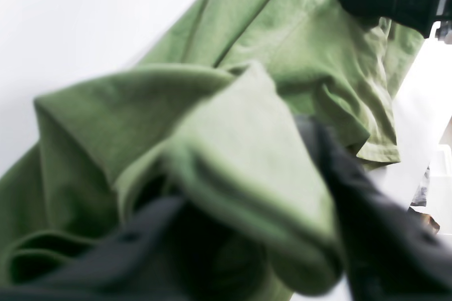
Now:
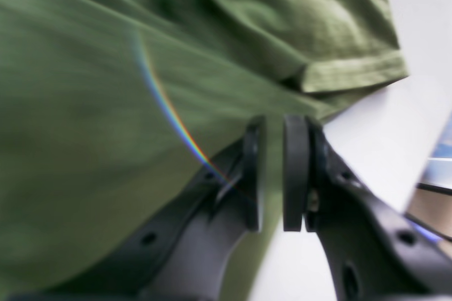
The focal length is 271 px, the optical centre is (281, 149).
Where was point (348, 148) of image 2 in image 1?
hidden
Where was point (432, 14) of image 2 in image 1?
[411, 127]
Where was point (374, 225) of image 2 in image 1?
on the gripper
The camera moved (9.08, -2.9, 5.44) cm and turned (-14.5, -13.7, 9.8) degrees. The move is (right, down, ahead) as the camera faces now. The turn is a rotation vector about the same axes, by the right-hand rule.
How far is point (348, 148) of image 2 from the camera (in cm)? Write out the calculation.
Same point in image 1: hidden, so can't triangulate
Estimated depth ≈ 17.2 cm
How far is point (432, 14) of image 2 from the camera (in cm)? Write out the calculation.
Same point in image 1: (411, 127)
Lens distortion: small
Corrected for the turn = (411, 127) rotated by (14.5, 13.7, -9.8) degrees = (503, 10)
Shift in x = 503 - 432 = 71 px
Pixels from centre = 503 - 281 = 222 px
Depth = (focal length × move right - pixels from centre × move ahead) / shift = (271 × 9.08 - 222 × 5.44) / 71 = (2460.68 - 1207.68) / 71 = 1253 / 71 = 17.6 cm
